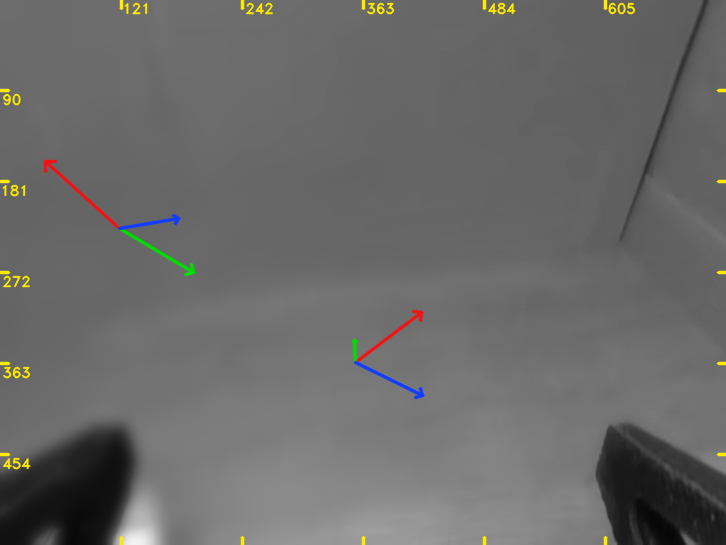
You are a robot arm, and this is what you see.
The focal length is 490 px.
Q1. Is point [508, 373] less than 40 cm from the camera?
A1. No.

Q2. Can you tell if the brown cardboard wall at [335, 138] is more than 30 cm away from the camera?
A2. Yes.

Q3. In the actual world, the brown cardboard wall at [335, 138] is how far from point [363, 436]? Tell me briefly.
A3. Roughly 36.6 cm in a straight line.

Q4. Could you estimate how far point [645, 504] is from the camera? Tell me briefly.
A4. 8.0 cm from the camera.

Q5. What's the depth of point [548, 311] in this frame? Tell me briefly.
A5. About 68.9 cm.

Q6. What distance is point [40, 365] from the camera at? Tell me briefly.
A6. It's roughly 65.6 cm from the lens.

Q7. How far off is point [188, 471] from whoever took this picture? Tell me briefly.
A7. About 52.9 cm.

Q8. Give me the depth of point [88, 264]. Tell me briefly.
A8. Roughly 68.6 cm.

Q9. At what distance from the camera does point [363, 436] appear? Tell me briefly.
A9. It's 55.2 cm away.

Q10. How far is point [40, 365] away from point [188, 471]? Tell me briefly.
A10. 29.2 cm or so.

